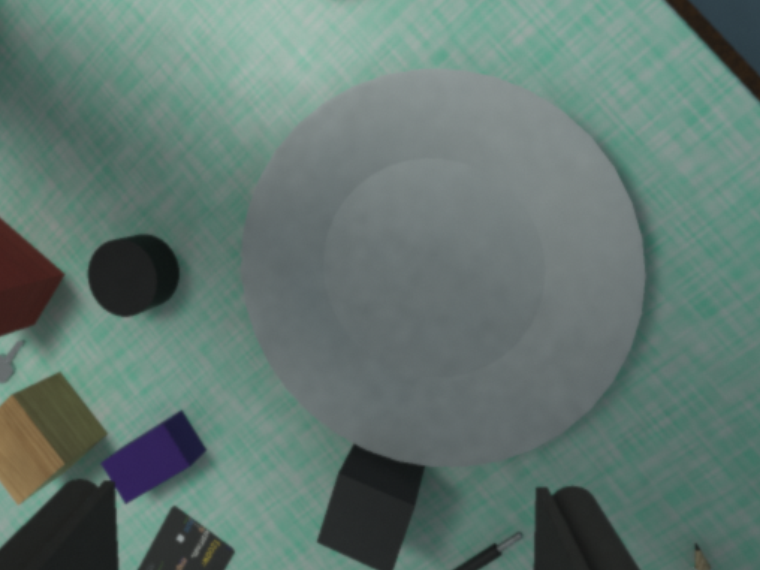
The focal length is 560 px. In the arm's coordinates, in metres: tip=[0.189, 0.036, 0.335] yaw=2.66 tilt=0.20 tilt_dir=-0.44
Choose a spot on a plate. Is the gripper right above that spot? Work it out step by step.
Plate: pixel (443, 268)
Spot straight below the gripper: (451, 265)
Gap right in the image ≈ -0.005 m
Gap up in the image ≈ -0.001 m
Image right, in the arm's axes = (cos(yaw), sin(yaw)) = (cos(2.66), sin(2.66)) = (-0.886, 0.463)
Image up, in the arm's axes = (-sin(yaw), cos(yaw)) = (-0.463, -0.886)
Move = gap right × image right + gap up × image up = -0.005 × (-0.886, 0.463) + (-0.001) × (-0.463, -0.886) = (0.005, -0.001) m
Target = tip + move = (0.189, 0.036) + (0.005, -0.001) = (0.194, 0.035) m
Length of the move = √(0.005² + (-0.001)²) = 0.005 m
Lined up (within 0.02 m)? 0.005 < 0.02, so yes
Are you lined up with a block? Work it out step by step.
Block: pixel (154, 457)
Spot straight below the gripper: (451, 265)
Gap right in the image ≈ -0.189 m
Gap up in the image ≈ -0.129 m
Image right, in the arm's axes = (cos(yaw), sin(yaw)) = (cos(2.66), sin(2.66)) = (-0.886, 0.463)
Image up, in the arm's axes = (-sin(yaw), cos(yaw)) = (-0.463, -0.886)
Move = gap right × image right + gap up × image up = -0.189 × (-0.886, 0.463) + (-0.129) × (-0.463, -0.886) = (0.227, 0.027) m
Target = tip + move = (0.189, 0.036) + (0.227, 0.027) = (0.416, 0.063) m
Length of the move = √(0.227² + 0.027²) = 0.229 m
Lined up (within 0.02 m)? 0.229 ≥ 0.02, so no
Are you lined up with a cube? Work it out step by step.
Cube: pixel (371, 507)
Spot straight below the gripper: (451, 265)
Gap right in the image ≈ -0.039 m
Gap up in the image ≈ -0.129 m
Image right, in the arm's axes = (cos(yaw), sin(yaw)) = (cos(2.66), sin(2.66)) = (-0.886, 0.463)
Image up, in the arm's axes = (-sin(yaw), cos(yaw)) = (-0.463, -0.886)
Move = gap right × image right + gap up × image up = -0.039 × (-0.886, 0.463) + (-0.129) × (-0.463, -0.886) = (0.094, 0.096) m
Target = tip + move = (0.189, 0.036) + (0.094, 0.096) = (0.283, 0.132) m
Length of the move = √(0.094² + 0.096²) = 0.134 m
Lined up (within 0.02 m)? 0.134 ≥ 0.02, so no
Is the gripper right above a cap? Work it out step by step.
Cap: pixel (133, 274)
Spot straight below the gripper: (451, 265)
Gap right in the image ≈ -0.195 m
Gap up in the image ≈ -0.008 m
Image right, in the arm's axes = (cos(yaw), sin(yaw)) = (cos(2.66), sin(2.66)) = (-0.886, 0.463)
Image up, in the arm's axes = (-sin(yaw), cos(yaw)) = (-0.463, -0.886)
Move = gap right × image right + gap up × image up = -0.195 × (-0.886, 0.463) + (-0.008) × (-0.463, -0.886) = (0.176, -0.083) m
Target = tip + move = (0.189, 0.036) + (0.176, -0.083) = (0.365, -0.047) m
Length of the move = √(0.176² + (-0.083)²) = 0.195 m
Lined up (within 0.02 m)? 0.195 ≥ 0.02, so no
